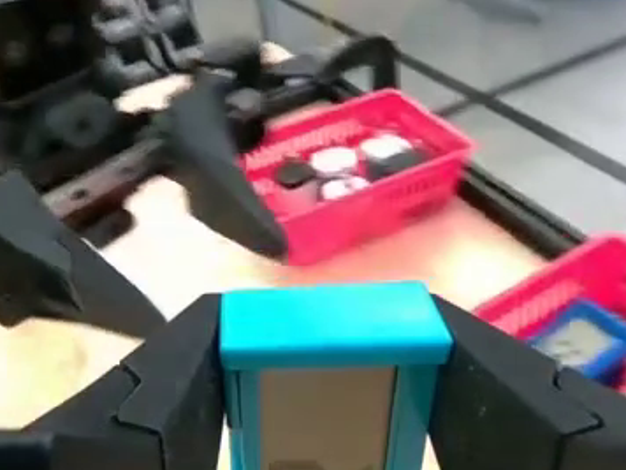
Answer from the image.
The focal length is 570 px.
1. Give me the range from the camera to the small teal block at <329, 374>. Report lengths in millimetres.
The camera is 90 millimetres from the small teal block at <329, 374>.
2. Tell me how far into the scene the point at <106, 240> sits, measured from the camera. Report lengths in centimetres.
23.6 centimetres from the camera.
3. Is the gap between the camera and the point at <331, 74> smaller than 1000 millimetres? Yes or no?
yes
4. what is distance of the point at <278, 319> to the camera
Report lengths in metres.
I'd estimate 0.091 metres.
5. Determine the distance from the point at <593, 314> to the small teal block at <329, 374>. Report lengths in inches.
Best guess: 10.3 inches.
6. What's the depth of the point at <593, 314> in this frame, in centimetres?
Roughly 31.0 centimetres.
